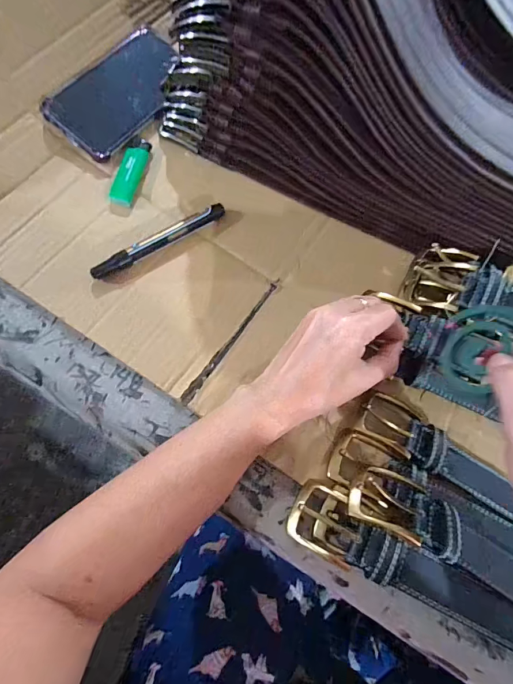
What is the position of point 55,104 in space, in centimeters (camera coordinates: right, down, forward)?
(-20.3, -24.0, 37.5)

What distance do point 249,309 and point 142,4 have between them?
1.246ft

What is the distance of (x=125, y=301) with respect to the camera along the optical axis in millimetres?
340

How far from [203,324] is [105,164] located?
207 millimetres

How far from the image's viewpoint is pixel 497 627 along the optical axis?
0.270 meters

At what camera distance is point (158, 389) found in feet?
1.047

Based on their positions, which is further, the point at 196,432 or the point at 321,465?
the point at 321,465

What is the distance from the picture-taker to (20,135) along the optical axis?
0.376 metres

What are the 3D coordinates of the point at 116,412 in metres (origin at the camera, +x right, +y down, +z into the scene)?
(-0.118, 0.059, 0.312)

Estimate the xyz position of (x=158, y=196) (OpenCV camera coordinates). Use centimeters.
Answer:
(-10.3, -15.2, 38.9)

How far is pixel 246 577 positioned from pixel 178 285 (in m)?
0.305

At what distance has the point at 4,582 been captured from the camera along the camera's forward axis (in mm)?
245

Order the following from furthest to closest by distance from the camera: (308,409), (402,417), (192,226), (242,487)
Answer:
(192,226) → (402,417) → (242,487) → (308,409)

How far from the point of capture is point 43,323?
332 mm

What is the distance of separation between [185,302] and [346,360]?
16.4 centimetres

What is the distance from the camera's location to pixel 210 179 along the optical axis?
0.405m

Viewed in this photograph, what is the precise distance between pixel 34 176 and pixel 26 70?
10.4 cm

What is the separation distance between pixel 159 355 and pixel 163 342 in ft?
0.040

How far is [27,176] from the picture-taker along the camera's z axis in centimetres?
37.8

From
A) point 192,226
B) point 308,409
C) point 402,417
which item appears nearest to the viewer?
point 308,409

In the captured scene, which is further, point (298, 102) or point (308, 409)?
point (298, 102)

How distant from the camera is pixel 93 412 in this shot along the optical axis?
1.028 feet

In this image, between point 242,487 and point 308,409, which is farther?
point 242,487
